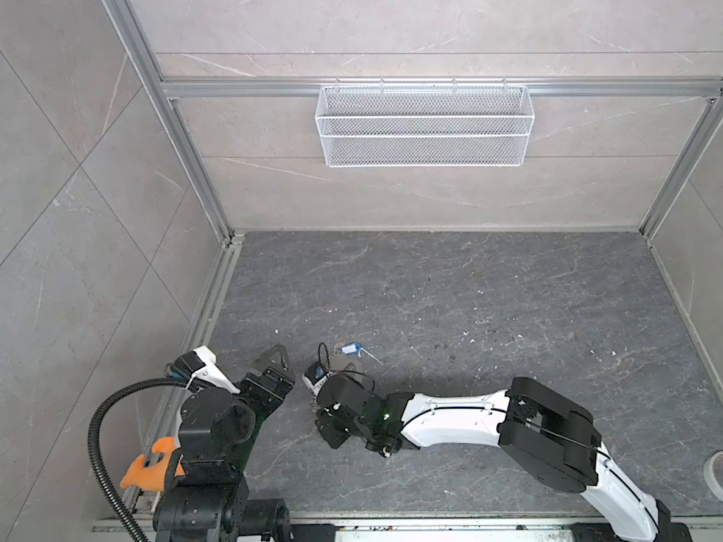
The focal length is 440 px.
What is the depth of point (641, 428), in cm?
89.0
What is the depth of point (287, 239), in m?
1.216
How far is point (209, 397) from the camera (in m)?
0.522
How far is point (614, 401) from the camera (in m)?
0.923
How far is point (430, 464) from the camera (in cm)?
84.1
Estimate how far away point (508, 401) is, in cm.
55.0
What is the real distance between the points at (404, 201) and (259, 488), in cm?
73.9
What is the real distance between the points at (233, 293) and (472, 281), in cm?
59.9
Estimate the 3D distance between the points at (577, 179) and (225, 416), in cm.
97.4
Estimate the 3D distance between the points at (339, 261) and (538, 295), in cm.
51.5
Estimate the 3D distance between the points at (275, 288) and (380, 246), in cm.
29.2
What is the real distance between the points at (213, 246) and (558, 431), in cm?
104.6
